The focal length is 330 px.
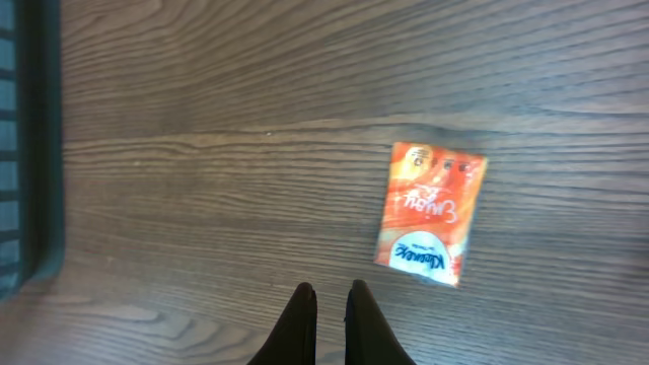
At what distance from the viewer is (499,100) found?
0.639 ft

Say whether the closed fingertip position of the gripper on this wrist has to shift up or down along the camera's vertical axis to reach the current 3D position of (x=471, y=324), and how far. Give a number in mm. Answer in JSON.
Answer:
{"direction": "down", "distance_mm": 55}

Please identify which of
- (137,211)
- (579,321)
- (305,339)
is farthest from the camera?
(137,211)

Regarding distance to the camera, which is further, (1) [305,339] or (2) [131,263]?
(2) [131,263]

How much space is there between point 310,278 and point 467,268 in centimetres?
10.9

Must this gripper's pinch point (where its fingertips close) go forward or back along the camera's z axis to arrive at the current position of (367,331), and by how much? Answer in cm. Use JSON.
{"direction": "back", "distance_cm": 3.0}

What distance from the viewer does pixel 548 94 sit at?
0.608ft

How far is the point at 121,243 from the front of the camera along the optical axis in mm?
317

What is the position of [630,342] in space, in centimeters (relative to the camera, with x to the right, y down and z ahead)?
(16.3, 8.5, 17.5)

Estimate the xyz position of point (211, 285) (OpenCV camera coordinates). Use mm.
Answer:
(-97, 87, 278)

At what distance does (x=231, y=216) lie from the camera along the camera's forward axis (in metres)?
0.268

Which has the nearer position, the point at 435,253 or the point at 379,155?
the point at 435,253

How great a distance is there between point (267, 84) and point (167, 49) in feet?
0.362

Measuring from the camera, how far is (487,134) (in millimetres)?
198

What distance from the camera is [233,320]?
0.271m

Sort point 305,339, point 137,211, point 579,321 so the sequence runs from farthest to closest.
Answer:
1. point 137,211
2. point 579,321
3. point 305,339

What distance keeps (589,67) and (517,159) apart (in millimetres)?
60

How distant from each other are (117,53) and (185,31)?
0.086 m

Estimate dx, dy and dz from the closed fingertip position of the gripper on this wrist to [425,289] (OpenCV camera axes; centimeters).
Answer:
(6.6, 3.5, 11.8)

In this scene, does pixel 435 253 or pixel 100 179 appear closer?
pixel 435 253

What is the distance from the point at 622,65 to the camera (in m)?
0.173

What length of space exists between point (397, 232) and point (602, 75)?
140 millimetres

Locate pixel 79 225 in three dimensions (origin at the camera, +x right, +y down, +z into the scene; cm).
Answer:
(-25.6, 4.4, 34.0)

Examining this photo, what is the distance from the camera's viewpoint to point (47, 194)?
1.086 ft

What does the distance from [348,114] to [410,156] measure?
0.058 m

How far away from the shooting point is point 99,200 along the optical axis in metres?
0.327

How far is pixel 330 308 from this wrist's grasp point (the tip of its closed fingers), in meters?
0.155
